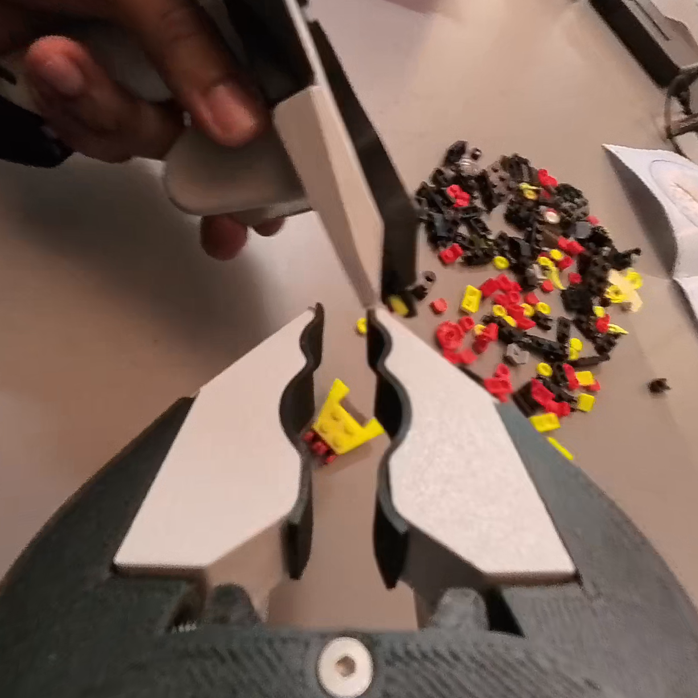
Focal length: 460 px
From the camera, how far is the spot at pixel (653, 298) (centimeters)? Roughly 33.3 cm.
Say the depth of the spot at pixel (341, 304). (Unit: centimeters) Close to 23.3 cm.
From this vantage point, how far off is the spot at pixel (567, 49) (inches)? Roughly 16.9 in from the viewpoint.
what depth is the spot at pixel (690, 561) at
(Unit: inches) I'd say 10.0 in.
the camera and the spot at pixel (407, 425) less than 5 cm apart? No.
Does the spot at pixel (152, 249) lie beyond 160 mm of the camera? Yes.
